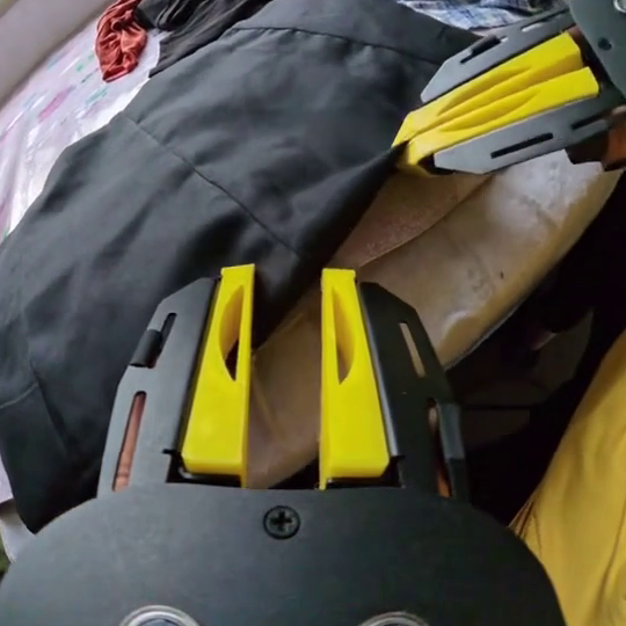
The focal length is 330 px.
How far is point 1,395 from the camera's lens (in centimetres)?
23.9

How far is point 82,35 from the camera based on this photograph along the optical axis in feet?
3.68

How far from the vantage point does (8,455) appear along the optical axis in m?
0.22

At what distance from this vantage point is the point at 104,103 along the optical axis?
1.773ft

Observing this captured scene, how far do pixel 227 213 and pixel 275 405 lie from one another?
0.518 feet

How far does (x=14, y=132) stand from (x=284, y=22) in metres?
1.24

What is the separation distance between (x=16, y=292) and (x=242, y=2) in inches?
27.37

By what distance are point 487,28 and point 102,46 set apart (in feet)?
3.21

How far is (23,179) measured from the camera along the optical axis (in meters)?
0.55

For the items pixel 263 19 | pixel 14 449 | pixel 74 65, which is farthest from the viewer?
pixel 74 65

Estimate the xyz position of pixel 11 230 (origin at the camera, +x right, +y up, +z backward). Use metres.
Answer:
(-0.623, 0.157, -0.473)

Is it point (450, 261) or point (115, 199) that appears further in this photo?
point (115, 199)

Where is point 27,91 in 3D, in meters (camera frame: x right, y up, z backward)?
(-1.567, 1.209, -1.070)

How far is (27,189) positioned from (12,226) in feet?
0.36

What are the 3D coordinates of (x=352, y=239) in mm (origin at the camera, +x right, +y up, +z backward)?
(32, 57, -253)

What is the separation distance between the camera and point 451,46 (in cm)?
25.9

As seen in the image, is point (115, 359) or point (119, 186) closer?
point (115, 359)

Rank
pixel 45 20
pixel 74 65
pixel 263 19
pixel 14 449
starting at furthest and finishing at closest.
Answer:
pixel 45 20
pixel 74 65
pixel 263 19
pixel 14 449

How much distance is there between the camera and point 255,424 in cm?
24.1

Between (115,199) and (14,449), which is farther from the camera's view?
(115,199)

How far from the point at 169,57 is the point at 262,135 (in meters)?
0.47

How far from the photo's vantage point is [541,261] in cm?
24.0

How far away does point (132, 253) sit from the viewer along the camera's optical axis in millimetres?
268
